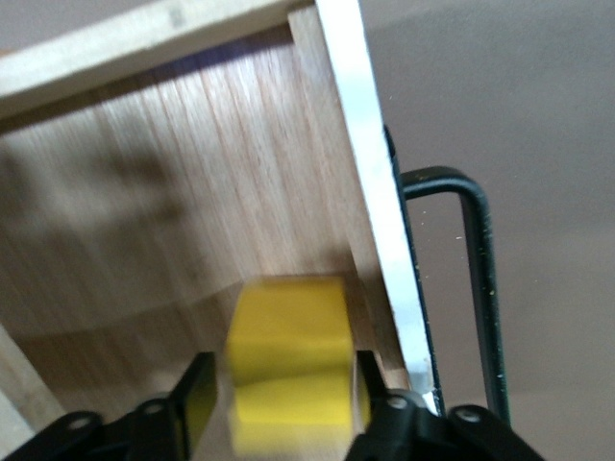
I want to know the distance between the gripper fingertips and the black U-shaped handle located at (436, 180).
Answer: ~4.0 inches
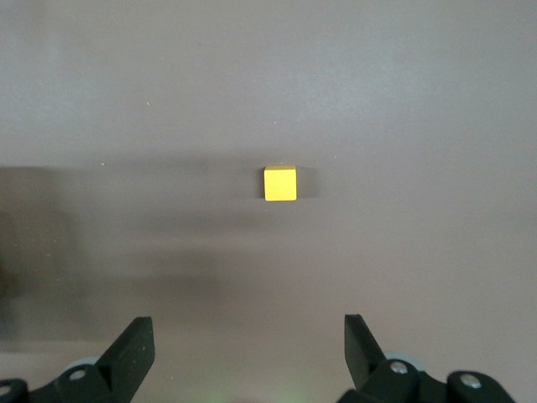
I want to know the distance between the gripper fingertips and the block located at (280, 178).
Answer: ~14.4 inches
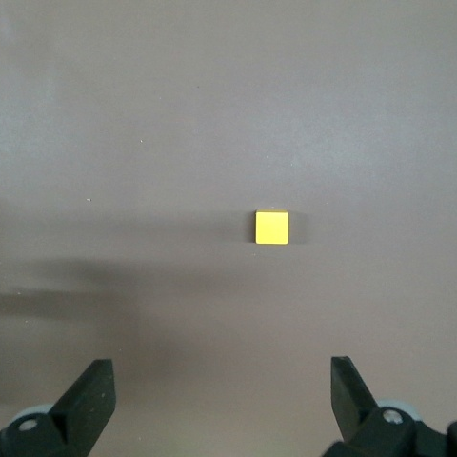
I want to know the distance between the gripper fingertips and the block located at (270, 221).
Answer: ~16.6 inches
